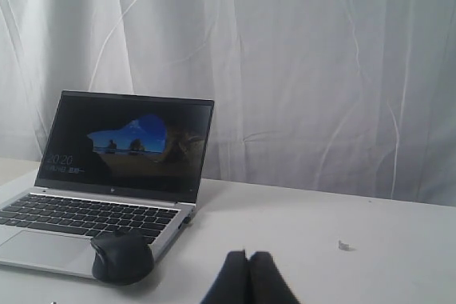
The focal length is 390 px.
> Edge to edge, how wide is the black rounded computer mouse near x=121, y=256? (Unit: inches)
about 2.7 in
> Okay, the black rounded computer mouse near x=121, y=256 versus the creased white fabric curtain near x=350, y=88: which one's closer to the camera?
the black rounded computer mouse
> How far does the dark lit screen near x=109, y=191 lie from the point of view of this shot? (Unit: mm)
about 679 mm
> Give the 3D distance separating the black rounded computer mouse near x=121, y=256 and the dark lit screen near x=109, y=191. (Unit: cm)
about 24.9 cm
